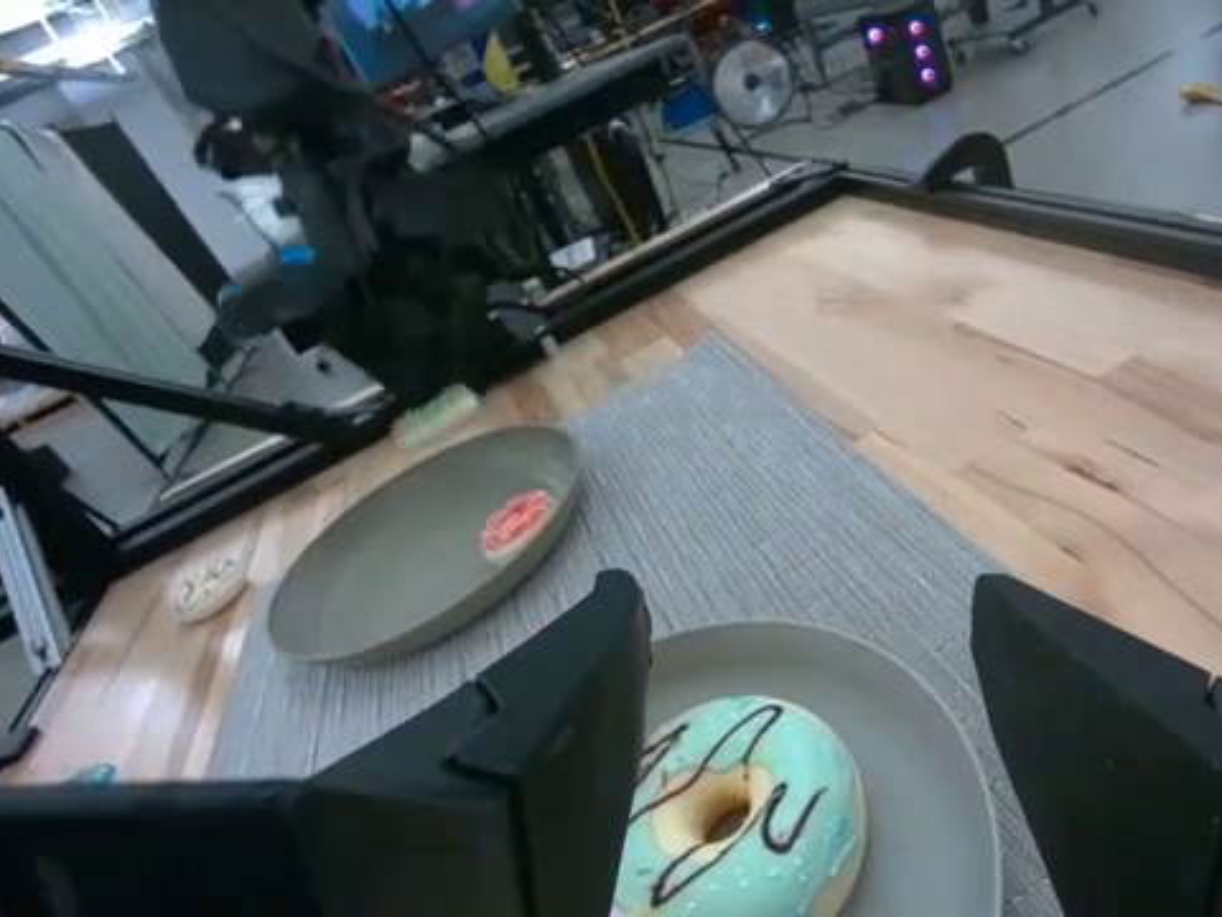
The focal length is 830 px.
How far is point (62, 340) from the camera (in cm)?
365.1
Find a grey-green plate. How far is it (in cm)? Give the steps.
Location: (388, 584)
Opposite edges: (275, 647), (575, 460)
Apparent span = sqrt((575 - 275)^2 + (647 - 460)^2) = 354 px
Physical span ≈ 18.6 cm
Distance from the camera = focal length * physical span / apparent span = 830 * 18.6 / 354 = 43.6 cm
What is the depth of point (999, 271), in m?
0.522
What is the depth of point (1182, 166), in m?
2.533
